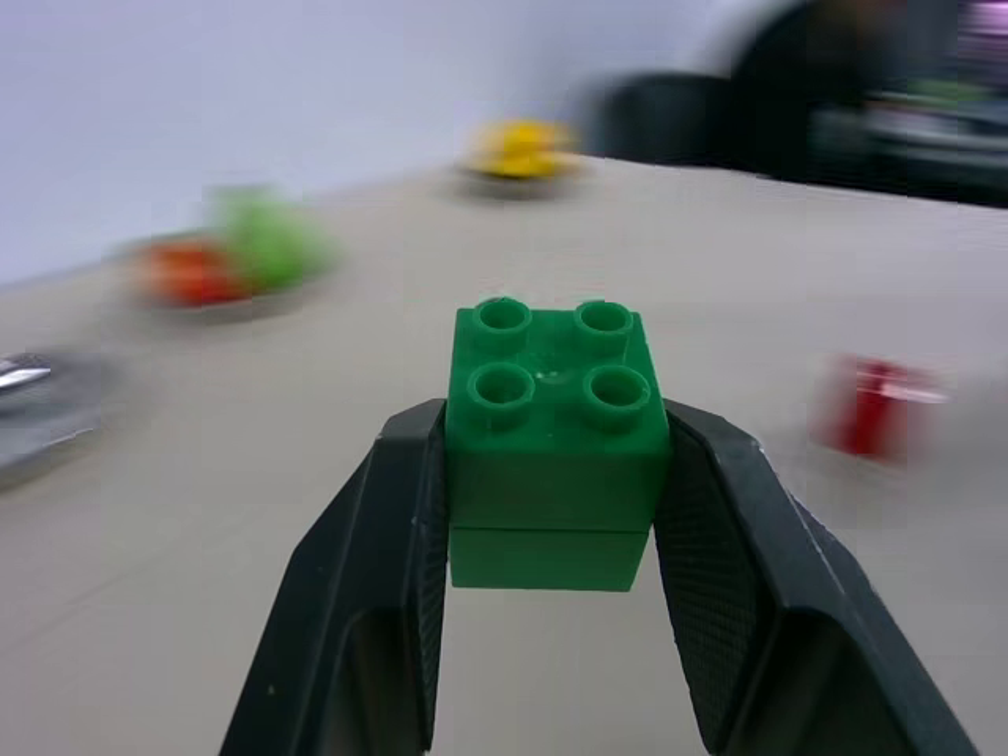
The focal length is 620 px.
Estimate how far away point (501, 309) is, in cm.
10.1
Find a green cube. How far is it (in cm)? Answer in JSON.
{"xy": [555, 449], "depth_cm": 8.4}
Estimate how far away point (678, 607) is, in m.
0.082
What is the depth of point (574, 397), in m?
0.091
